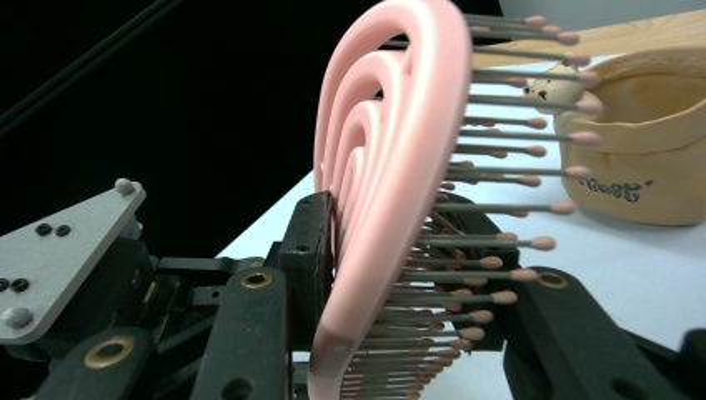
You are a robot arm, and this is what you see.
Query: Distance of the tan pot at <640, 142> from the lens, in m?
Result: Around 0.173 m.
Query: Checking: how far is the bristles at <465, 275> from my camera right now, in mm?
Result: Roughly 76 mm from the viewpoint.
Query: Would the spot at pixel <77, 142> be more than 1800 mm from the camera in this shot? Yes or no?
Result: No.
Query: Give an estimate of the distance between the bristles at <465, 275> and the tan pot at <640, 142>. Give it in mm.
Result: Best guess: 156 mm.
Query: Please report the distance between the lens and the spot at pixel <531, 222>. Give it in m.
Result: That's 0.258 m.
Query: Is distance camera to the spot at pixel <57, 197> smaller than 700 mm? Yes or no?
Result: No.
